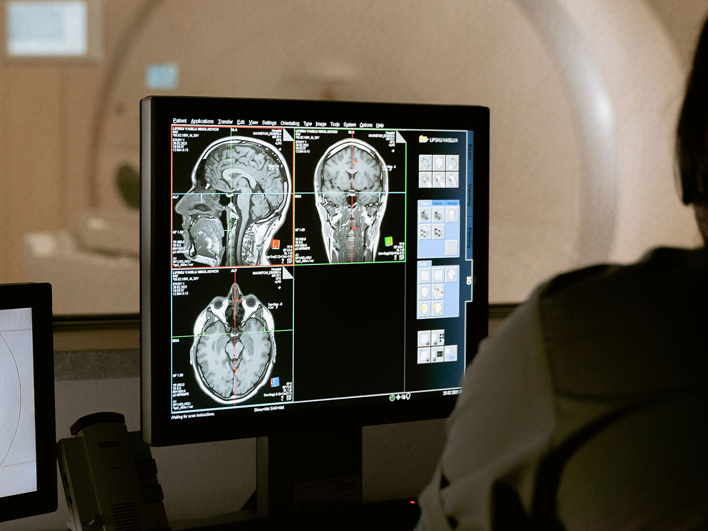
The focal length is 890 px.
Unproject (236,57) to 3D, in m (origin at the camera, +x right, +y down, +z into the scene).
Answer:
(-0.21, -0.37, 1.58)

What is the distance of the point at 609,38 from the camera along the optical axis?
1.85 meters

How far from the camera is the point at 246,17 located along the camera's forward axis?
5.20 feet

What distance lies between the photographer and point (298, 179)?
132 centimetres

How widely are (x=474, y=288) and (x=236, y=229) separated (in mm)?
411

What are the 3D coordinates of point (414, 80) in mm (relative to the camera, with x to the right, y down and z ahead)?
(114, -351, 1699)

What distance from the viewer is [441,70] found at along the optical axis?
5.63 ft

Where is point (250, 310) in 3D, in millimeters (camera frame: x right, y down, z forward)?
(-152, 66, 1303)

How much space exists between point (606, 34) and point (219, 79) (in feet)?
2.68

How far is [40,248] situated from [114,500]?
468 mm

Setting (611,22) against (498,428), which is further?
(611,22)

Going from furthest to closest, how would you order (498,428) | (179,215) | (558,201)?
(558,201) > (179,215) > (498,428)

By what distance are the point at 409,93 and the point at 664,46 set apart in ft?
1.96

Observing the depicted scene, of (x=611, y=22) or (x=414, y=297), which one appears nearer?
(x=414, y=297)

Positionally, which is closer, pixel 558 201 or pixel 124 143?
pixel 124 143

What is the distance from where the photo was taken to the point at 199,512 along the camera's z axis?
5.30ft

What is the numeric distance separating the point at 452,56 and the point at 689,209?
62 centimetres

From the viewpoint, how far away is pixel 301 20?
1615 mm

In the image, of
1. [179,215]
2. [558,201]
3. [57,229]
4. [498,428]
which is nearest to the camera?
[498,428]

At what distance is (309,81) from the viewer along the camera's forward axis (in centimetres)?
163

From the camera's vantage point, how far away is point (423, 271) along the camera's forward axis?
1413 mm

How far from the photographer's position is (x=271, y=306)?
1.32 meters

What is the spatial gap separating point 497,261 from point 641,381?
122 cm
